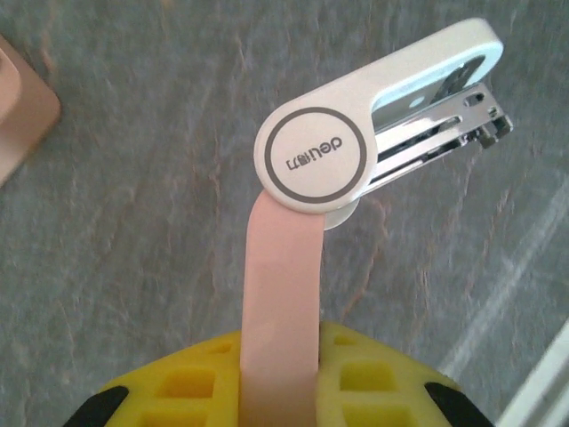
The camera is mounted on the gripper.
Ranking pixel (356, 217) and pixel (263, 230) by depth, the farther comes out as pixel (356, 217).
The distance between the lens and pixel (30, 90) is 25.1 cm.
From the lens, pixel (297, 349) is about 6.8 cm away.
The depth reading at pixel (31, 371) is 27.3 cm.
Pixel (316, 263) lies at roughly 7.1 cm from the camera.
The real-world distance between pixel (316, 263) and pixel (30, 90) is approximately 27.8 cm.
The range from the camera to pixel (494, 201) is 22.1 cm.
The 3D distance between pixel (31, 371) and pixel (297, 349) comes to 30.2 cm.
